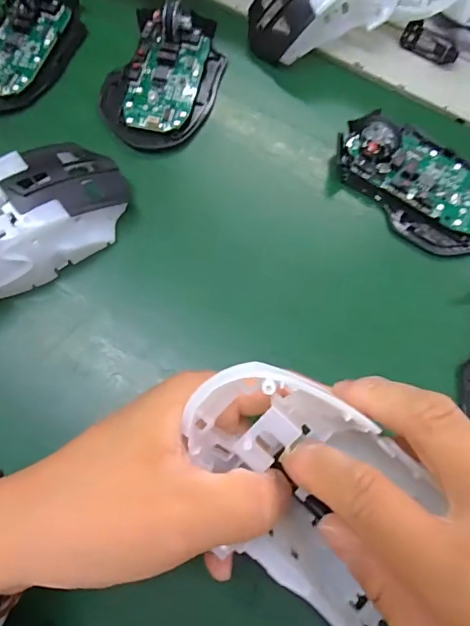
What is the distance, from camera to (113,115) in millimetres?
293

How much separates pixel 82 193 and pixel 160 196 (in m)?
0.049

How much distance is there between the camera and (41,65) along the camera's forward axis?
303 mm

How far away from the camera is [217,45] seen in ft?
1.033

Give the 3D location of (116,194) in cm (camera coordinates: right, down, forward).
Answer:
(-7.1, -7.1, 26.6)

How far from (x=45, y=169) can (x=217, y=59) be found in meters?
0.151

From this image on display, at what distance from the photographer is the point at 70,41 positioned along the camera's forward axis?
0.313 metres

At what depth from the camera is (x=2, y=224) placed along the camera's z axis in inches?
9.25

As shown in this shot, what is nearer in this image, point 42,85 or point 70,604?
point 70,604

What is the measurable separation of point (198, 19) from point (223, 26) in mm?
18

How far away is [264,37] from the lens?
308mm

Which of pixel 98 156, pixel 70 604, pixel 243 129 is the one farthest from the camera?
pixel 243 129

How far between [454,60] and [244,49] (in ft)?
0.489

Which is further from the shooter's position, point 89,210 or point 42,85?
point 42,85

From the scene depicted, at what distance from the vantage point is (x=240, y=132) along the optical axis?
0.299 m

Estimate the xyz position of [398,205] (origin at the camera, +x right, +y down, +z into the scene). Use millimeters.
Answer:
(102, -67, 277)

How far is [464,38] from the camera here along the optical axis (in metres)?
0.327

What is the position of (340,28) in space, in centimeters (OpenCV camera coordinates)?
(7.2, -19.6, 30.5)

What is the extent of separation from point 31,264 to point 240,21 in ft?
0.769

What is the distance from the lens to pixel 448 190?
0.276 m

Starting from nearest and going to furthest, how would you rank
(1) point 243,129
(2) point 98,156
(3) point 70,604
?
(3) point 70,604 → (2) point 98,156 → (1) point 243,129

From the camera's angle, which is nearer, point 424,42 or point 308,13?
point 308,13

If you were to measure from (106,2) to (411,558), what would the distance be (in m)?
0.387
